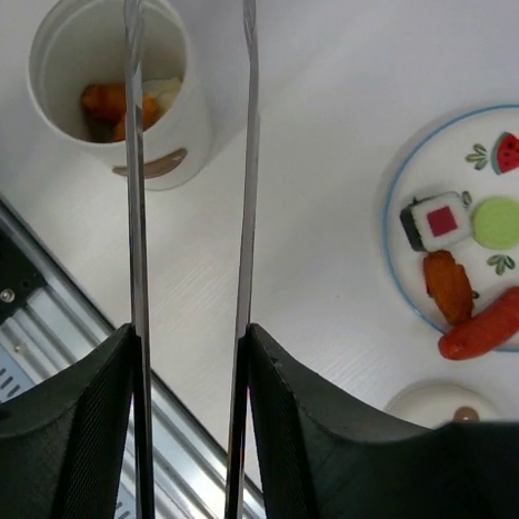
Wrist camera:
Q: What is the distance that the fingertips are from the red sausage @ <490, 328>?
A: The gap between the jaw tips and the red sausage @ <490, 328> is about 30.1 cm.
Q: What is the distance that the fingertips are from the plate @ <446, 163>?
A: The gap between the jaw tips and the plate @ <446, 163> is about 33.0 cm.
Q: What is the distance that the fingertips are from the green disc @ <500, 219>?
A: The gap between the jaw tips and the green disc @ <500, 219> is about 34.5 cm.
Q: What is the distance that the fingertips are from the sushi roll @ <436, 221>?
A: The gap between the jaw tips and the sushi roll @ <436, 221> is about 28.9 cm.
